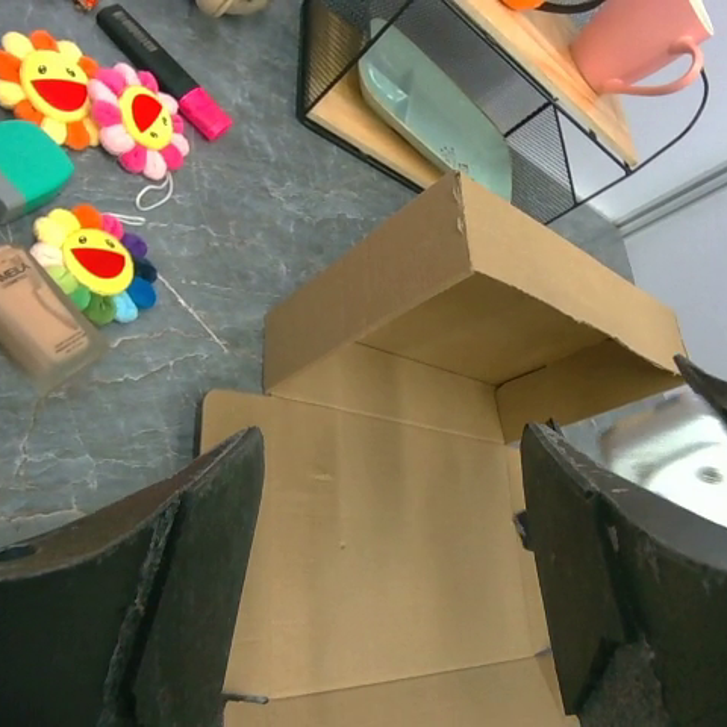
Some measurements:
Between the paper box located at column 465, row 324 and the foundation bottle, my fingertips are closest to the foundation bottle.
The horizontal offset in the image from the tool tip to the pink highlighter is 184 mm to the left.
In the pointing direction, the distance still to close between the jaws and the pink highlighter is 349 mm.
